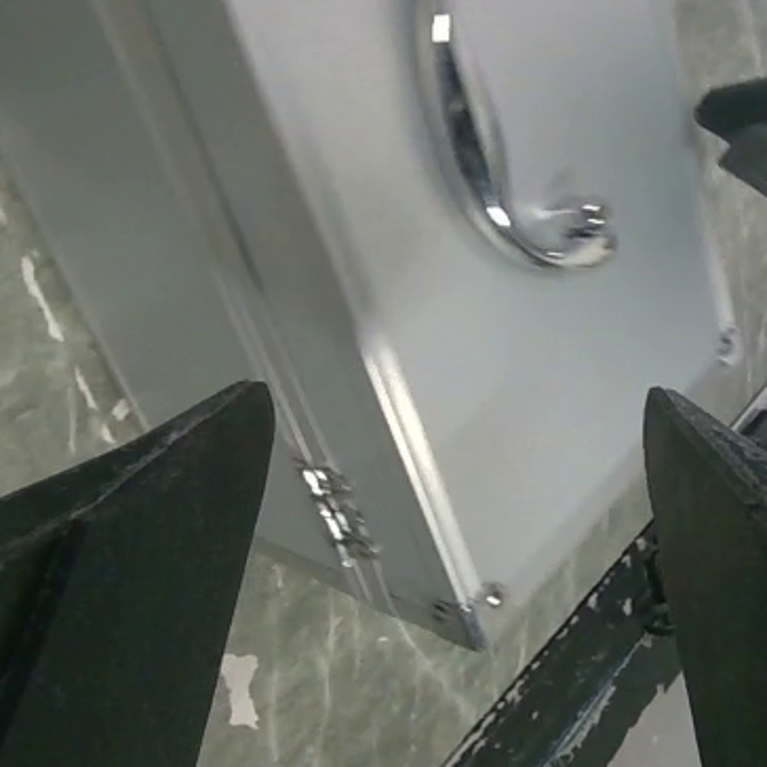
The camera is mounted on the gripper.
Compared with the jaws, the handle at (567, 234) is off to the right.
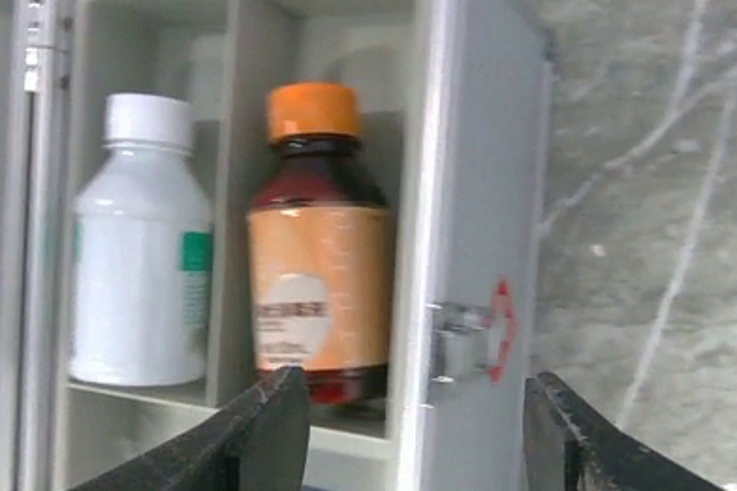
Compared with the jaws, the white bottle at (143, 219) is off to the left.
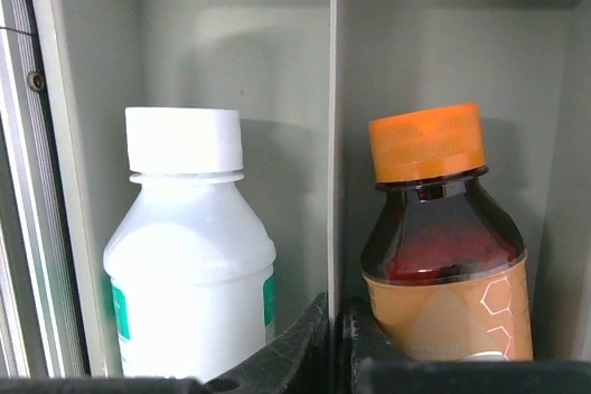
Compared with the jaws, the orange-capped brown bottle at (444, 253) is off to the right.
